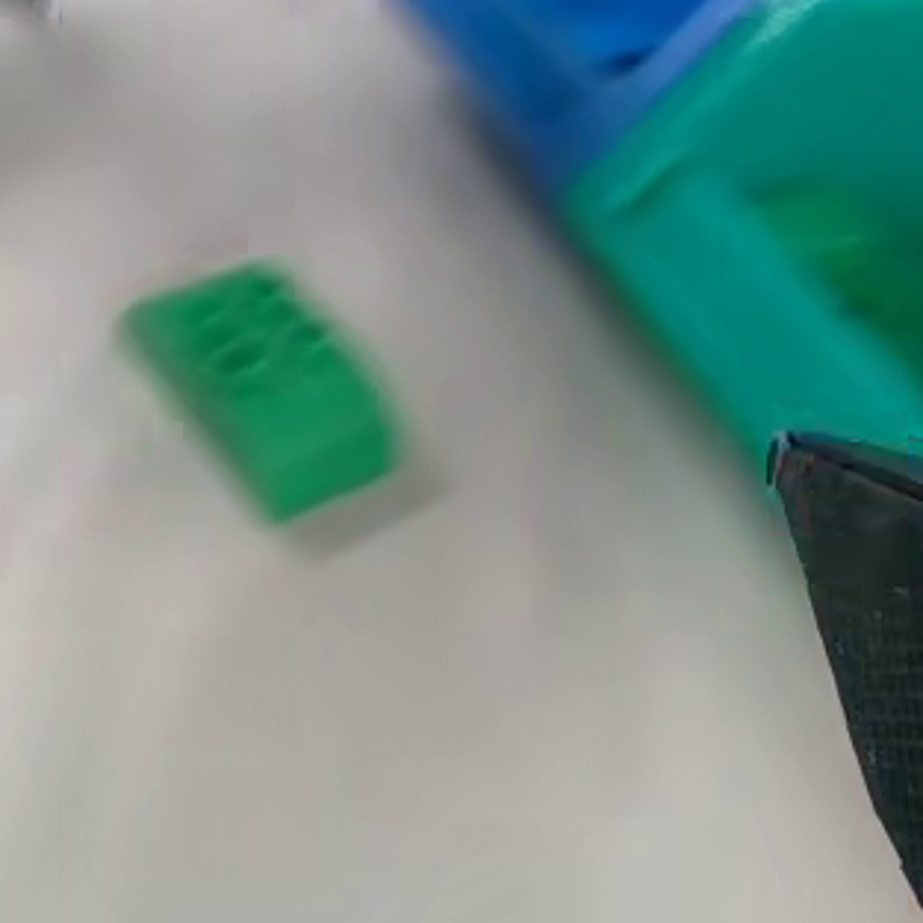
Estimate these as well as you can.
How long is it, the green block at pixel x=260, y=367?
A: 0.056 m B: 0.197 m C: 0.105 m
A
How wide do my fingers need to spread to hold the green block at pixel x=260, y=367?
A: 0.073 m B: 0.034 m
B
